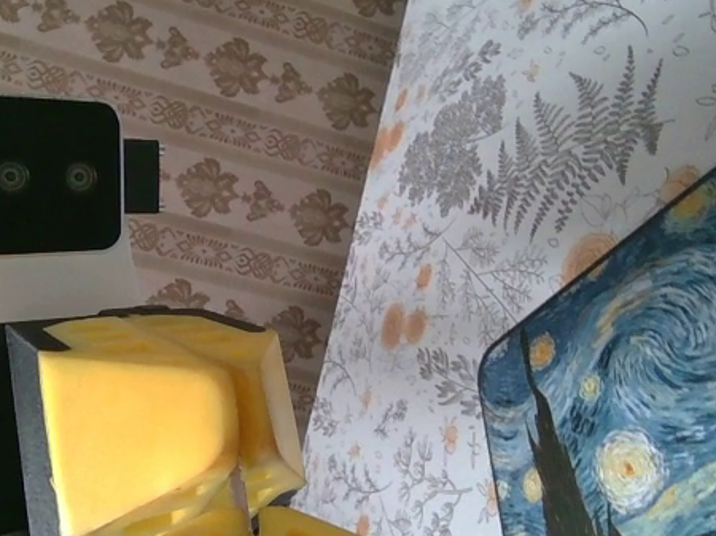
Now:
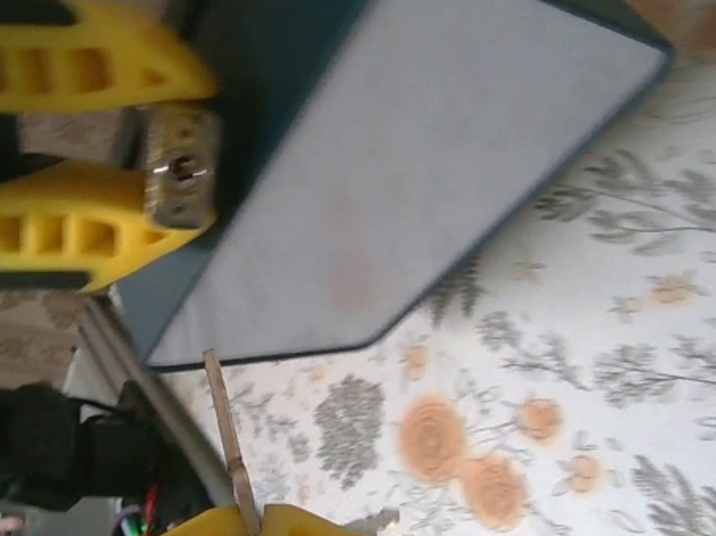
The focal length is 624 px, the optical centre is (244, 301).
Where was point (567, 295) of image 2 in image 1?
out of view
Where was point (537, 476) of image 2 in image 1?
out of view
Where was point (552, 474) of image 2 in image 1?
out of view
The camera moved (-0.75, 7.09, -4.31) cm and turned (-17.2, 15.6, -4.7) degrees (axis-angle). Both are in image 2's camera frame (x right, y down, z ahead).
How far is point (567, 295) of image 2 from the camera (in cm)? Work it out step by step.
In image 1: out of view, so can't triangulate
Depth by eye ≈ 25.5 cm
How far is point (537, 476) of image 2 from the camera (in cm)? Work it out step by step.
In image 1: out of view, so can't triangulate
Depth by eye ≈ 25.2 cm
